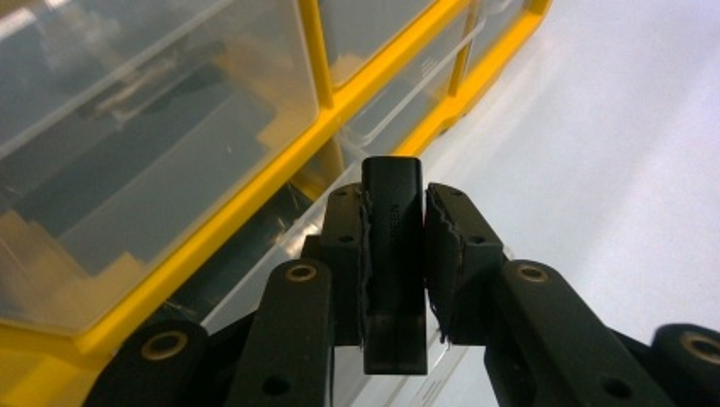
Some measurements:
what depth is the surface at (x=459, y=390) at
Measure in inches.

8.1 inches.

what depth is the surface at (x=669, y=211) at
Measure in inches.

9.9 inches.

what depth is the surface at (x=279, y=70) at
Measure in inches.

4.5 inches.

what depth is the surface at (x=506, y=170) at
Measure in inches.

10.6 inches.

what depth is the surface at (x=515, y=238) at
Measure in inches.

9.6 inches.

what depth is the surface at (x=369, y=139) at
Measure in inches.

6.8 inches.

